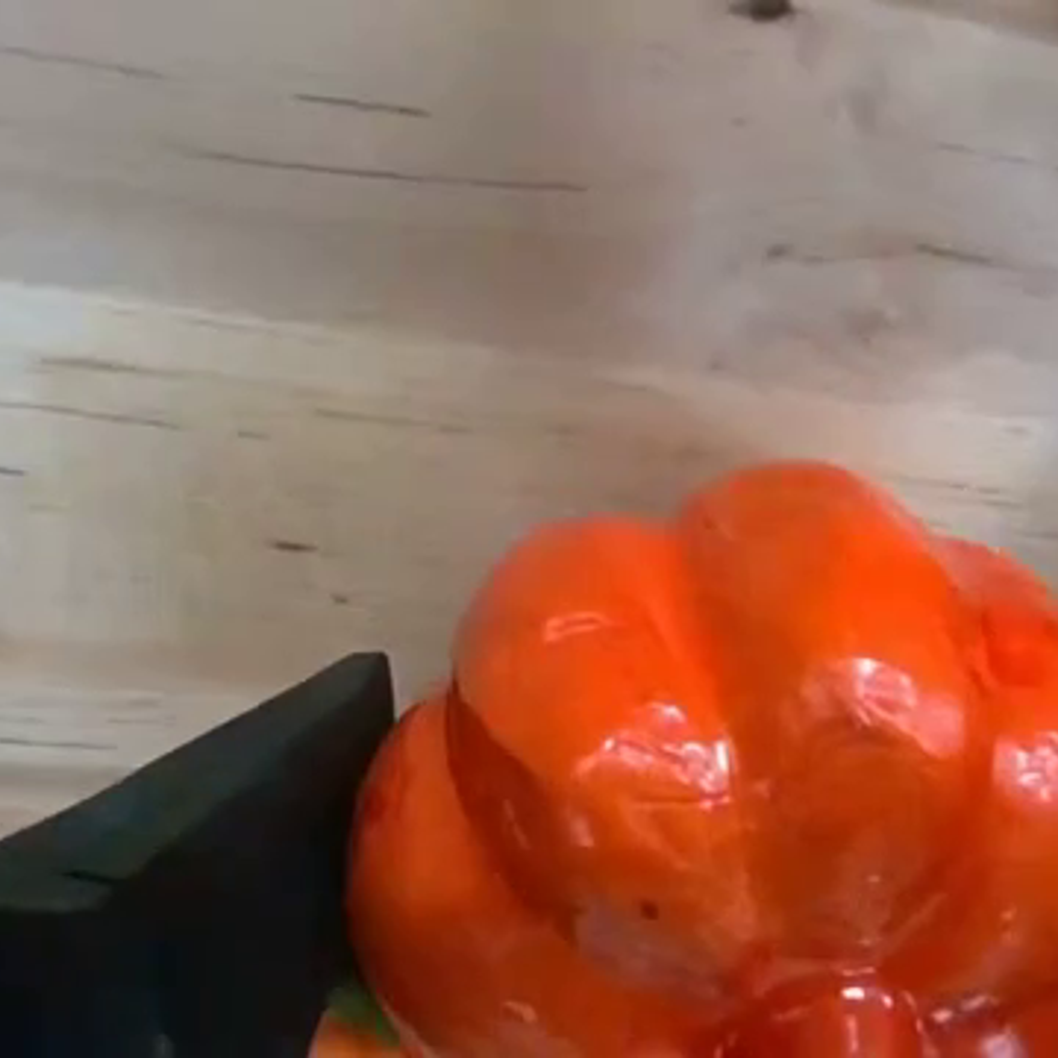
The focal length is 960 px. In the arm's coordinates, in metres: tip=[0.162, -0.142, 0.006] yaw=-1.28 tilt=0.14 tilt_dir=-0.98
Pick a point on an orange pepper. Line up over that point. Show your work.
Orange pepper: at (768, 780)
Where the gripper would land: (746, 693)
Gap right in the image ~ -0.008 m, ignoring height (the point only appears right of the landing spot because of the viewpoint)
Gap up in the image ~ 0.013 m, ignoring height (the point only appears below the landing spot because of the viewpoint)
Image right, in the arm's axes = (cos(yaw), sin(yaw)) = (cos(-1.28), sin(-1.28)) = (0.287, -0.958)
Image up, in the arm's axes = (-sin(yaw), cos(yaw)) = (0.958, 0.287)
Move = gap right * image right + gap up * image up = -0.008 * (0.287, -0.958) + 0.013 * (0.958, 0.287) = (0.010, 0.011) m
Goal = tip + move = (0.162, -0.142) + (0.010, 0.011) = (0.172, -0.131) m
Length of the move = sqrt(0.010**2 + 0.011**2) = 0.015 m
Lined up before the move (within 0.02 m)? 0.015 < 0.02, so yes
